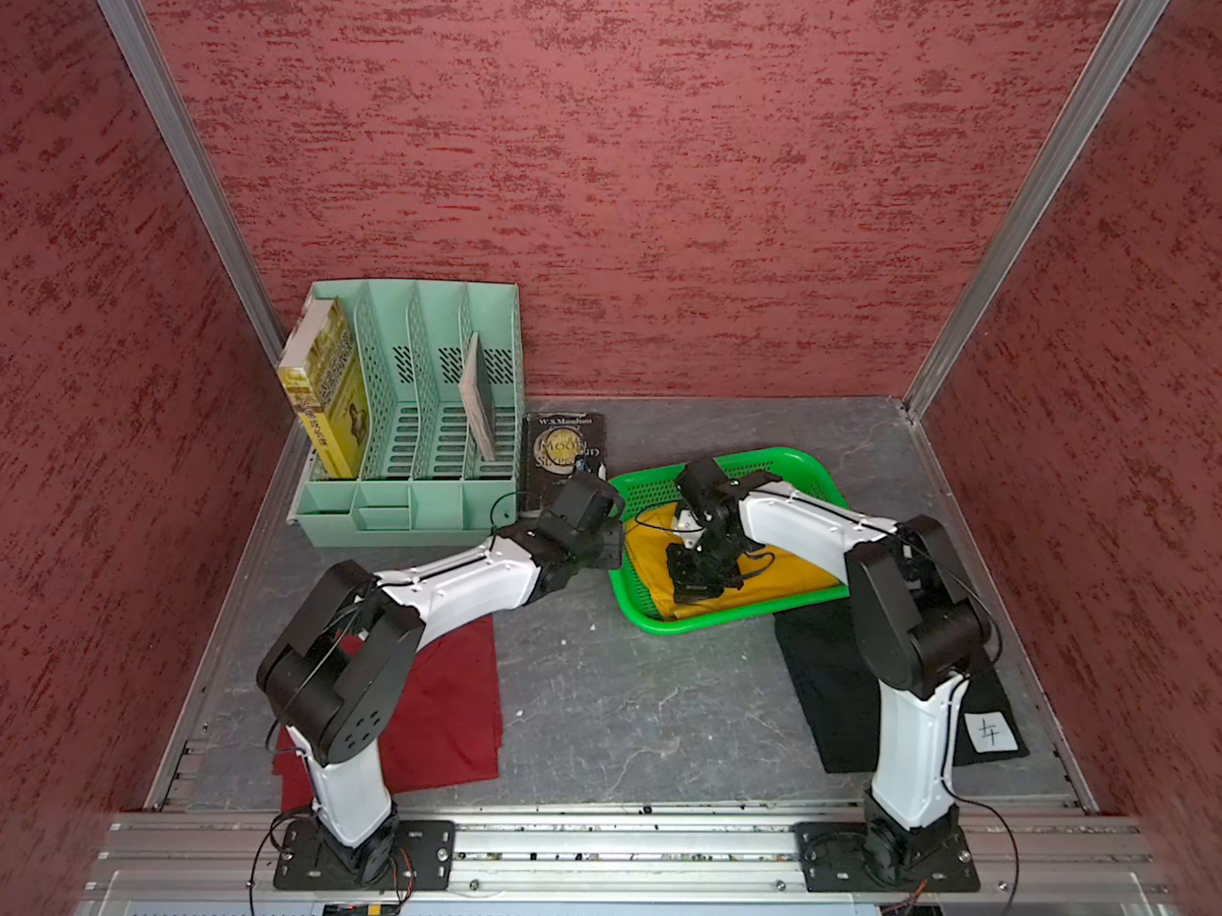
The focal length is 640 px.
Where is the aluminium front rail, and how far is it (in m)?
(1058, 852), 0.775 m
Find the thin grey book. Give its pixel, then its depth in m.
(475, 384), 0.999 m
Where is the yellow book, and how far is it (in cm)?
(321, 379), 94.9 cm
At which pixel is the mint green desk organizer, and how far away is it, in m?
(424, 482), 1.004 m
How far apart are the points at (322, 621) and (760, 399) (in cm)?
95.8
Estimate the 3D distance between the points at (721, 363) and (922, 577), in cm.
68.4
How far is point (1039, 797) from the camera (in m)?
0.81
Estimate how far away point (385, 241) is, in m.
1.01
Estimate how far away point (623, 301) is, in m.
1.09
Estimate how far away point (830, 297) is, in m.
1.10
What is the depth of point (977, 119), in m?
0.87
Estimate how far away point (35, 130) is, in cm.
65.1
